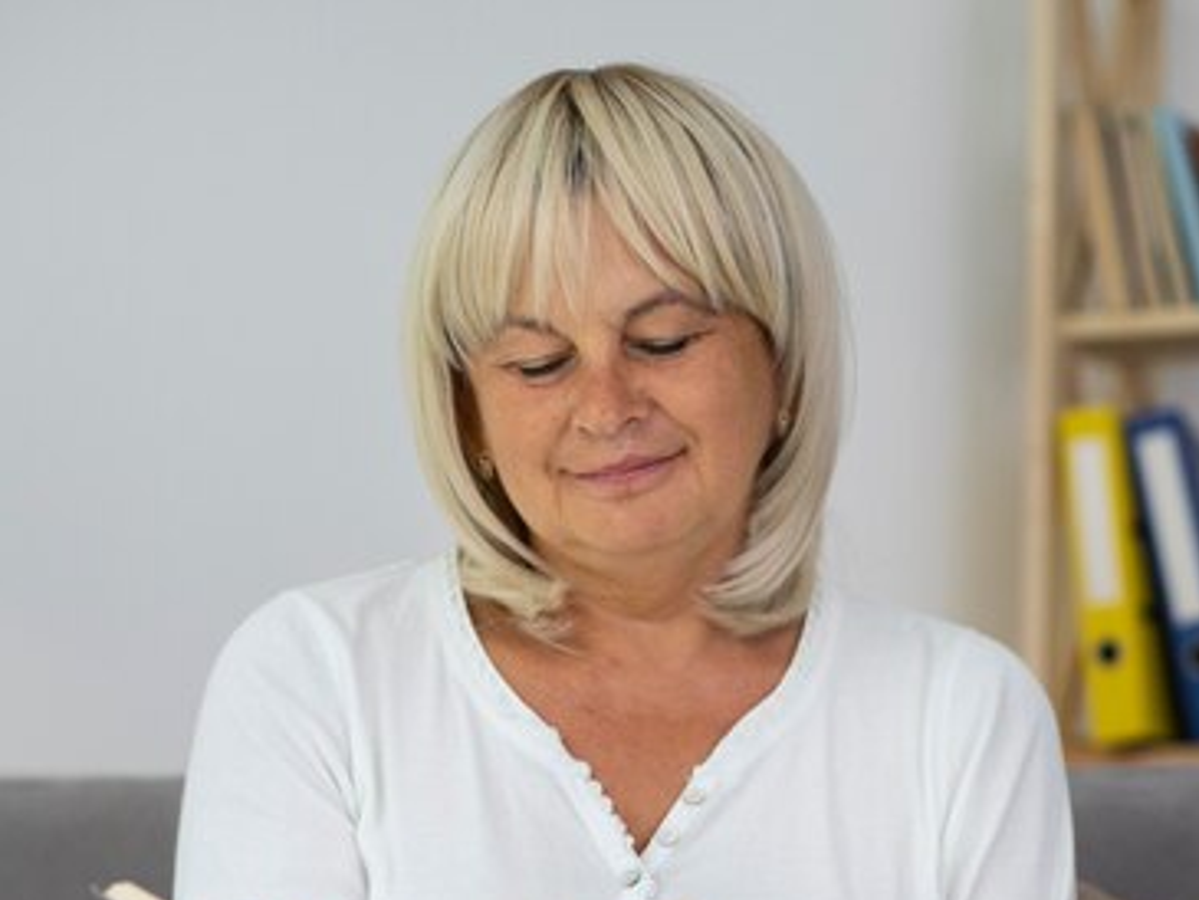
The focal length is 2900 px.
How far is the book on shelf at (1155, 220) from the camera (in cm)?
327.3
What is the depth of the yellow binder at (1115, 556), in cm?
316.4
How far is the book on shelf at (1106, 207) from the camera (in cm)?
322.5
